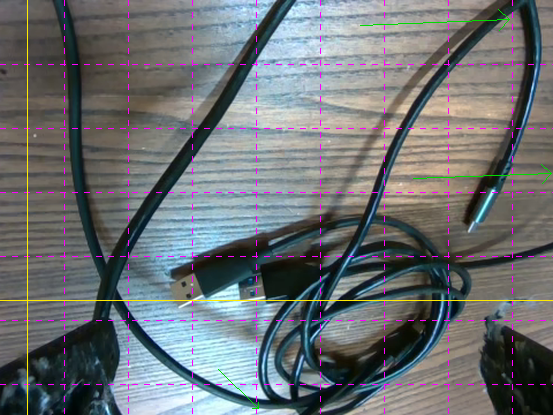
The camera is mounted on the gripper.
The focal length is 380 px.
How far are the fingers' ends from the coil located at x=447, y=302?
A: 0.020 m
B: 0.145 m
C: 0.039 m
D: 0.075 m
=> B
